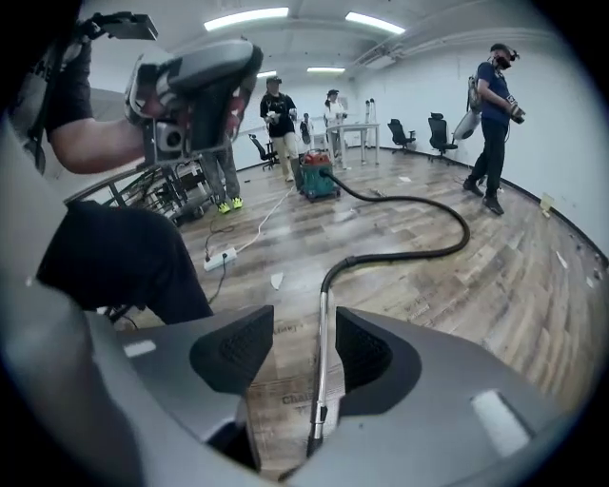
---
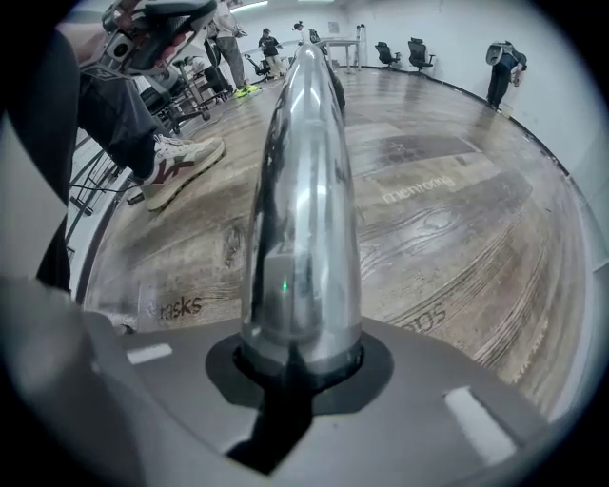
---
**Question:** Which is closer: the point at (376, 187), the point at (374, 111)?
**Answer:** the point at (376, 187)

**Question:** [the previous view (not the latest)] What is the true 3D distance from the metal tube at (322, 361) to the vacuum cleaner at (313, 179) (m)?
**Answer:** 1.303 metres

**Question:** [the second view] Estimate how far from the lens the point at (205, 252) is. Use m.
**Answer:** 0.176 metres

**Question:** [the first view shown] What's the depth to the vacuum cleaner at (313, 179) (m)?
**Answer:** 1.277 metres

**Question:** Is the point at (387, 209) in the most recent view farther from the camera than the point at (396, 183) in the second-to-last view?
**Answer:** no

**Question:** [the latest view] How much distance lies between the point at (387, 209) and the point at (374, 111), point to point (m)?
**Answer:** 0.474 metres

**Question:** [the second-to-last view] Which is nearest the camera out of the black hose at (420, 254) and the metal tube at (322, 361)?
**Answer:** the metal tube

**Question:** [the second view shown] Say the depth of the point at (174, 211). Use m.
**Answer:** 0.244 metres

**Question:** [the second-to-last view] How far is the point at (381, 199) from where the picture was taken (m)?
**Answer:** 1.146 metres

